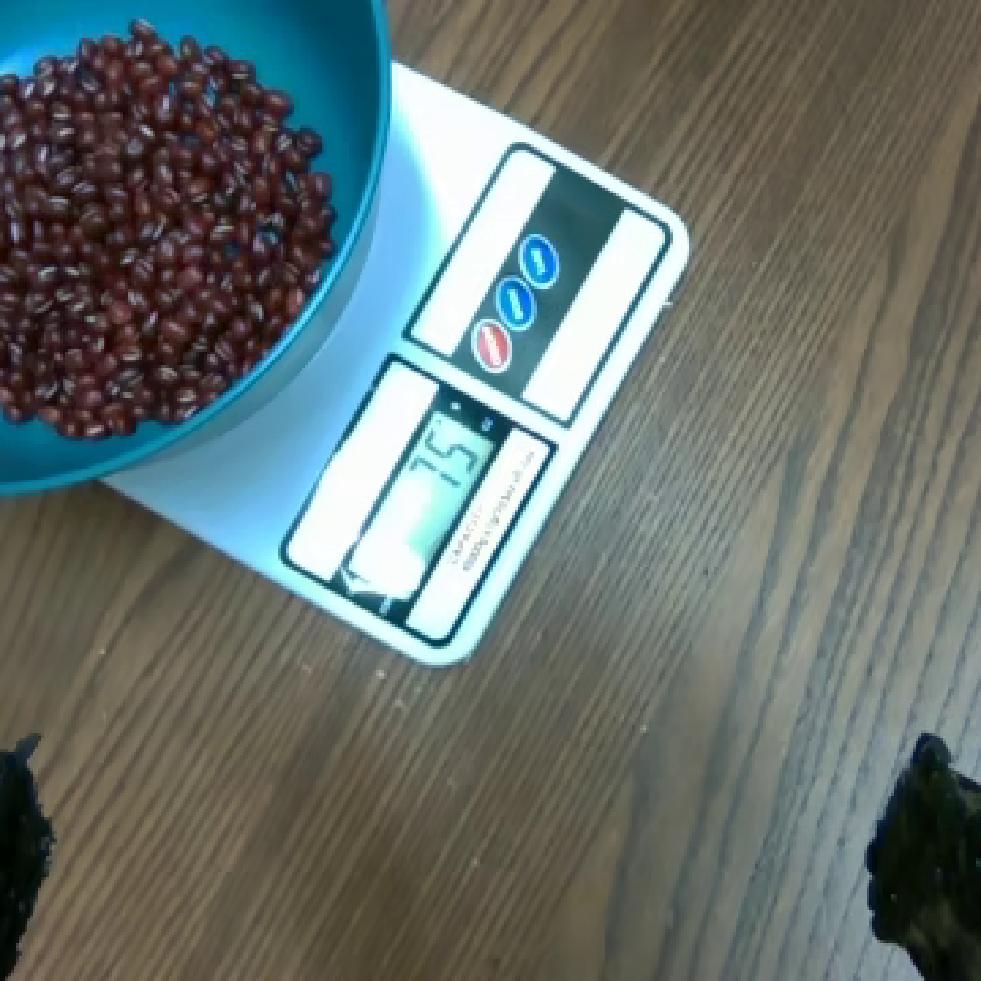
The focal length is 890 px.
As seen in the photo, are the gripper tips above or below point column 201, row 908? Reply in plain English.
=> The gripper tips appear above point column 201, row 908 in the photo.
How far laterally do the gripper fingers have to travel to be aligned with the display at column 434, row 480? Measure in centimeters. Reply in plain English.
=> Something like 1.2 cm to the left.
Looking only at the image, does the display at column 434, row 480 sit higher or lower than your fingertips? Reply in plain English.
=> In the image, the display at column 434, row 480 appears higher than the fingertips.
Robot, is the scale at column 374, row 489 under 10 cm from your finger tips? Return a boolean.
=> False
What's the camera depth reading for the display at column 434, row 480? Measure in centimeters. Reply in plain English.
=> Roughly 25.6 cm.
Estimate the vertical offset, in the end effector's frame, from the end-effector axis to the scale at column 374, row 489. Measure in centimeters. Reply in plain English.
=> It's 3.9 cm down.
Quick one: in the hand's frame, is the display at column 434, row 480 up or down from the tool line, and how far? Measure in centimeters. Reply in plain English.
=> It's 3.7 cm down.
